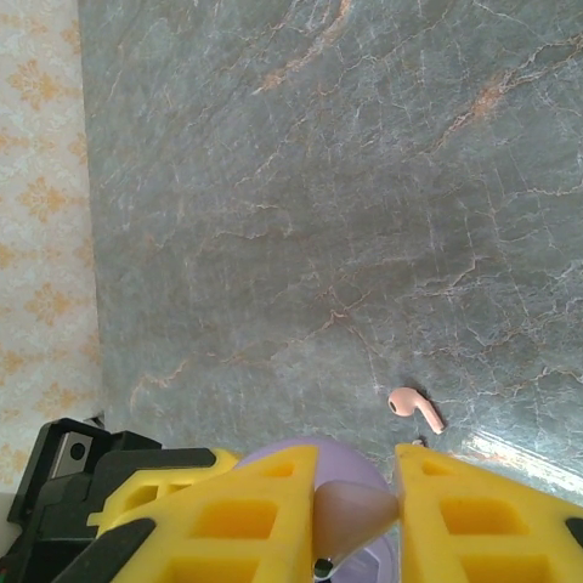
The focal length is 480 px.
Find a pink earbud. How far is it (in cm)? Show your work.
Location: (405, 401)
Opposite edges: (390, 394), (440, 419)
Span in pixels = sqrt((440 - 390)^2 + (419 - 394)^2) = 56 px
True span ≈ 2.9 cm
Depth = focal length * true span / span in pixels = 480 * 2.9 / 56 = 24.9 cm
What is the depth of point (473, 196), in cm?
22.4
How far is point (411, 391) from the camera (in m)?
0.255
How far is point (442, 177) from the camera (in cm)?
23.5
